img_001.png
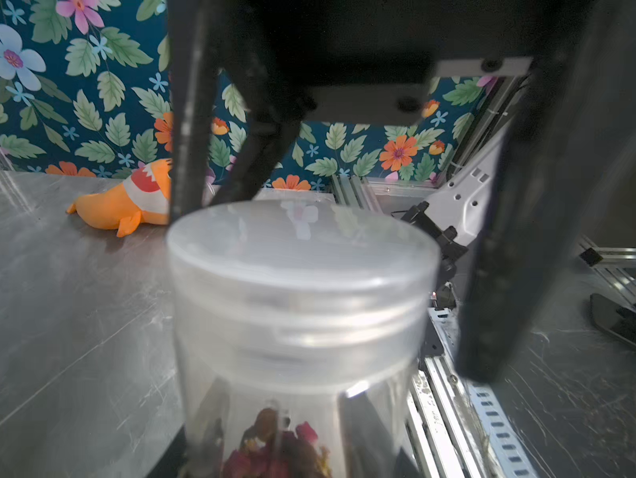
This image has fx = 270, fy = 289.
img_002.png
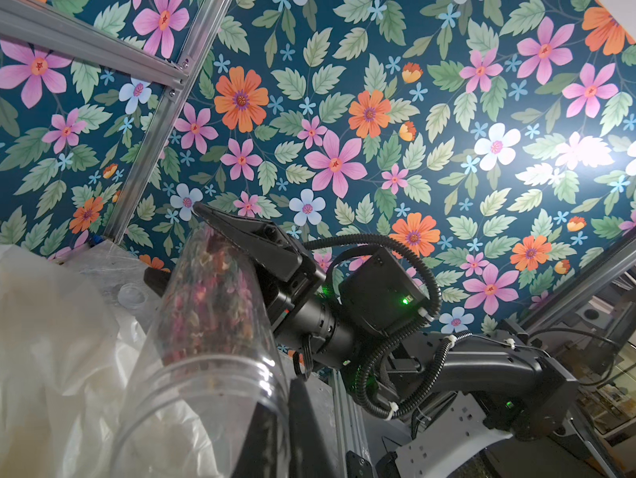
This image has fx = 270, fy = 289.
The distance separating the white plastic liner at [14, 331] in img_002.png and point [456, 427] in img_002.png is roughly 531 mm.
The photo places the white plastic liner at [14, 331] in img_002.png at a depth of 146 mm.
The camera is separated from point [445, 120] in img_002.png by 594 mm.
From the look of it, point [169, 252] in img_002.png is 676 mm from the camera.
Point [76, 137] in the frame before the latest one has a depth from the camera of 485 mm.
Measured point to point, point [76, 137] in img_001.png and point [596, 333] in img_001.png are 1033 mm apart.
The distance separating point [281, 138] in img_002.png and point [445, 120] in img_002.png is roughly 351 mm.
